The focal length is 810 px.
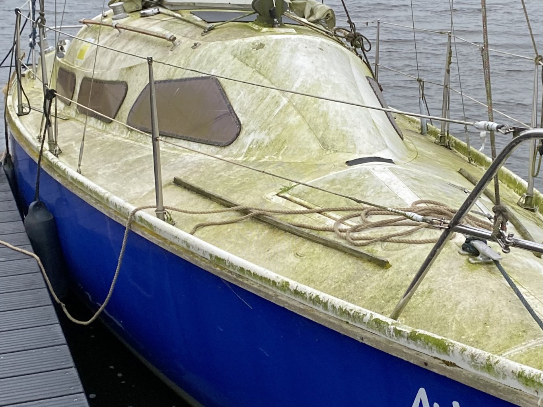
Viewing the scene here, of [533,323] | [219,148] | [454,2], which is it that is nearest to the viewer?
[533,323]

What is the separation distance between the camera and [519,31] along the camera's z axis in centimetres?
1706

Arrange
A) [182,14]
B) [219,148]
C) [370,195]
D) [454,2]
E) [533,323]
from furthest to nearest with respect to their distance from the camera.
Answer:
[454,2], [182,14], [219,148], [370,195], [533,323]

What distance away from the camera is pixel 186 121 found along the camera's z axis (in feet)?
18.8

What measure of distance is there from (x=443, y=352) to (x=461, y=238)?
975mm

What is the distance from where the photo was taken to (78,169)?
5.70m

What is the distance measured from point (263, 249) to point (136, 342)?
5.25ft

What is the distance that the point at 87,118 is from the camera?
5.77 m

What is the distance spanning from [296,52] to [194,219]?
1.56 metres

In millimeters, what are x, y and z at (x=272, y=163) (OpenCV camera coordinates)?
(10, -260, 5248)

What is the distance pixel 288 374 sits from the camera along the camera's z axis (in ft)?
13.4

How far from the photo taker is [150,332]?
206 inches

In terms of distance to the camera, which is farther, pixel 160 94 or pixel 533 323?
pixel 160 94

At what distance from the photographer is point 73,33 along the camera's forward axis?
13843mm

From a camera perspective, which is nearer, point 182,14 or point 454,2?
point 182,14

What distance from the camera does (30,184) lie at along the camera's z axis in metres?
6.95

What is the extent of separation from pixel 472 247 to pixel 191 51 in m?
2.97

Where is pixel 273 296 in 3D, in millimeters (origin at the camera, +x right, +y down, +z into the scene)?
(9, 452, 3963)

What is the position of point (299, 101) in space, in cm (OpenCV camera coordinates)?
(19, -68, 542)

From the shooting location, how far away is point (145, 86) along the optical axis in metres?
6.08

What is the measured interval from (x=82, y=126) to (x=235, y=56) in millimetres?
1653

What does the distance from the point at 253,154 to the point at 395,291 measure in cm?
186
